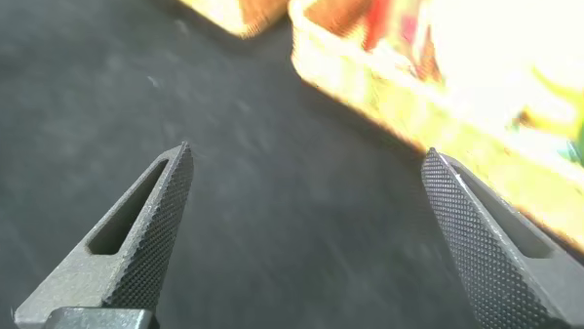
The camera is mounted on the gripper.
Distance between the point at (324,203) and the point at (570,273) please
Use centimetres. 21.1
I need the depth offset of the point at (274,37) relative to the point at (570,273), please. Use centimetres. 30.4
Can you estimate how far the point at (539,48) is from the point at (274,37) (centimetres)? 25.9
